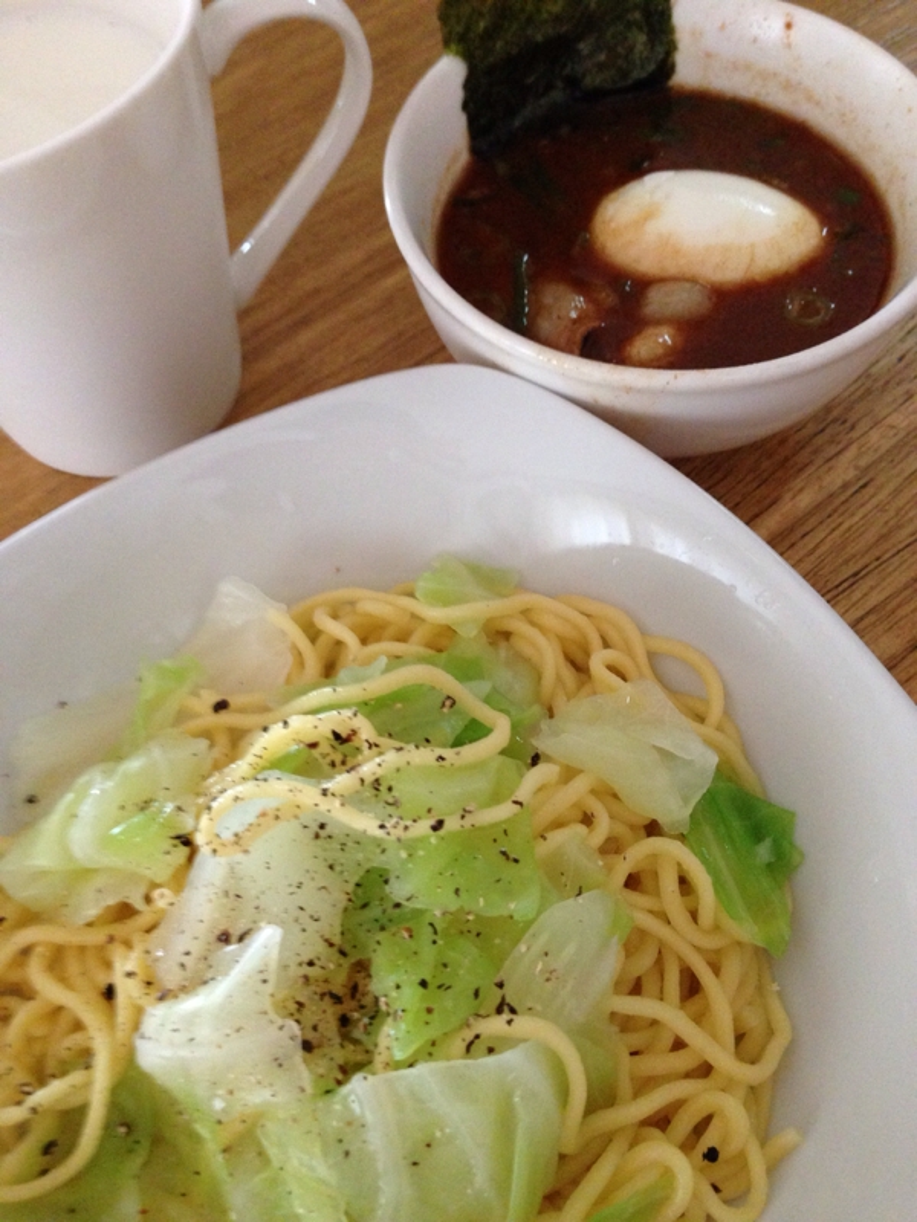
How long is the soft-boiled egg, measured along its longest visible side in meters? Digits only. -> 0.051
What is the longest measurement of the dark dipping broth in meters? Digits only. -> 0.102
